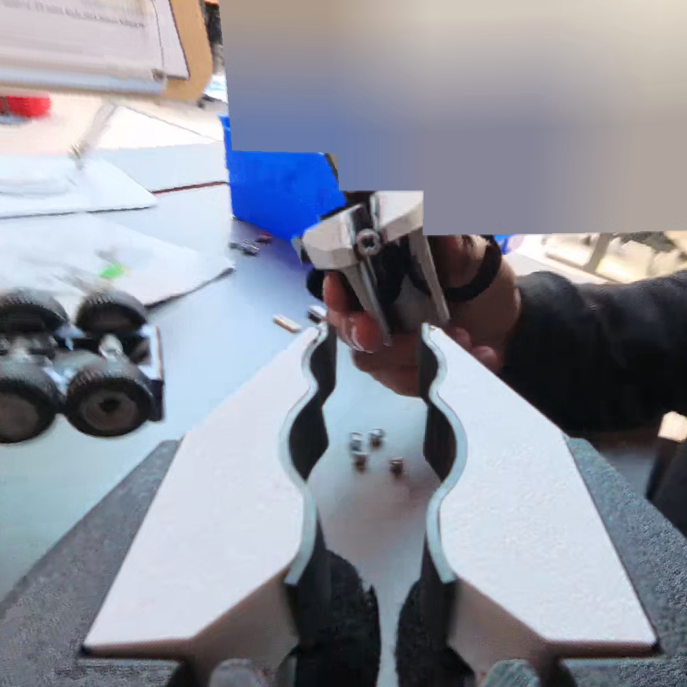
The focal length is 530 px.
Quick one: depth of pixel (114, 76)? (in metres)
0.520 metres from the camera.

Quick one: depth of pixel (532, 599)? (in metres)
0.064 metres from the camera.

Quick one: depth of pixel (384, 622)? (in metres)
0.224 metres from the camera.

